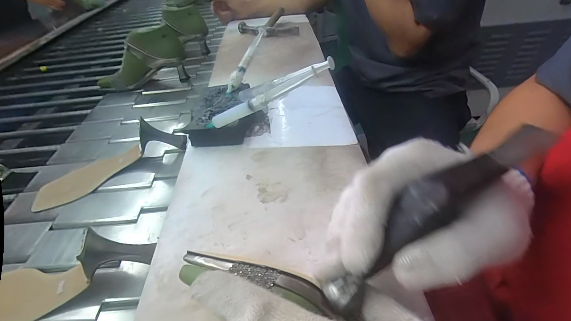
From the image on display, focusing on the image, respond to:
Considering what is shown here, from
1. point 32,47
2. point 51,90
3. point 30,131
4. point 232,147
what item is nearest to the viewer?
point 232,147

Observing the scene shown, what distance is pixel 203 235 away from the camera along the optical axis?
0.285 metres

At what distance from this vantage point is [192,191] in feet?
1.081

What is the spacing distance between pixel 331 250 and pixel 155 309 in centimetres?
17.1

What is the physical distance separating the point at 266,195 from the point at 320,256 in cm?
9.8

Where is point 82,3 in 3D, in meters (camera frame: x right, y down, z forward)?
(-0.972, -0.749, 1.264)

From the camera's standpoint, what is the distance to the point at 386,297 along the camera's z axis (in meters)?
0.169

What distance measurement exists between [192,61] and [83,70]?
1.163ft

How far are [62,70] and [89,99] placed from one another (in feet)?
1.043

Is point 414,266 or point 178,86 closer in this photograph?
point 414,266

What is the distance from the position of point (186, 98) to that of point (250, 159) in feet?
1.128

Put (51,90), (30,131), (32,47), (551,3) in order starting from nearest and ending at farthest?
1. (30,131)
2. (51,90)
3. (32,47)
4. (551,3)

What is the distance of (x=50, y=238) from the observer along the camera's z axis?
1.198 ft

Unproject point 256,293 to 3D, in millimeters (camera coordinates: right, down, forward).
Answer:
(-16, 73, 146)

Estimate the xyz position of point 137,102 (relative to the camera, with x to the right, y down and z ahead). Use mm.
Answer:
(-350, -138, 628)

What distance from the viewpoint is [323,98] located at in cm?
46.1

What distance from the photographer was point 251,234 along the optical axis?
279 mm

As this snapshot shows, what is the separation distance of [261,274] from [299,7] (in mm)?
892

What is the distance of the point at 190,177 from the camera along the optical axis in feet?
1.142

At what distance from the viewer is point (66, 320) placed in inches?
11.24

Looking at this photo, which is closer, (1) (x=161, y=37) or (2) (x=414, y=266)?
(2) (x=414, y=266)

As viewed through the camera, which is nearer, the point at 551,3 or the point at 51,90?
the point at 51,90

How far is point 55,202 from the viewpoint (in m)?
0.408
